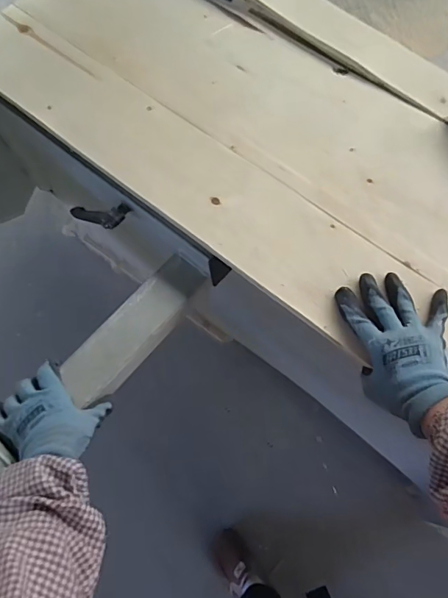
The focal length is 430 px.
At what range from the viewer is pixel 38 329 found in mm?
1597

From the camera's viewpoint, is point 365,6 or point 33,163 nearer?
point 365,6

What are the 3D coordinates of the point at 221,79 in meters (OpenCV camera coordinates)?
(-0.003, -0.318, 0.619)

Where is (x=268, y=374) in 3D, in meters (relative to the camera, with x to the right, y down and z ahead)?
(0.133, 0.215, 1.254)

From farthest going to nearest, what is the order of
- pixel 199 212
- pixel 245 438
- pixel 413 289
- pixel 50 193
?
1. pixel 50 193
2. pixel 245 438
3. pixel 199 212
4. pixel 413 289

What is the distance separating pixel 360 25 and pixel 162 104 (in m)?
0.305

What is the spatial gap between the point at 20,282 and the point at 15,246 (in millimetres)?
135

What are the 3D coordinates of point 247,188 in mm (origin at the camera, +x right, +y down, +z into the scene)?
(31, -142, 551)

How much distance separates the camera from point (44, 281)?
1566mm

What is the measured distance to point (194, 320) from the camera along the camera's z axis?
1.275 m

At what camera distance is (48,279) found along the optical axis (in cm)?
156.7

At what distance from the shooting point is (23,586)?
30.4 cm

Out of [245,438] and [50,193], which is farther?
[50,193]

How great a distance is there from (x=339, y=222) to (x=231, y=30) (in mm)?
362

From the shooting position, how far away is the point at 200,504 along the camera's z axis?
112.8 cm

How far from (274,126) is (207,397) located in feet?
2.723

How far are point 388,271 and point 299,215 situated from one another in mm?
128

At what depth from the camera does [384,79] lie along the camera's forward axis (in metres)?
0.592

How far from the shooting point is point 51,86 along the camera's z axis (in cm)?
62.7

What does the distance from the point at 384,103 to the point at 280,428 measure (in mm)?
895

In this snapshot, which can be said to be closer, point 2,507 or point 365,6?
point 2,507

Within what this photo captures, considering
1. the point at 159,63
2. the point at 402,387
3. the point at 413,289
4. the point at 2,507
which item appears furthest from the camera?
the point at 159,63

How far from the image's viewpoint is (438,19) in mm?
652
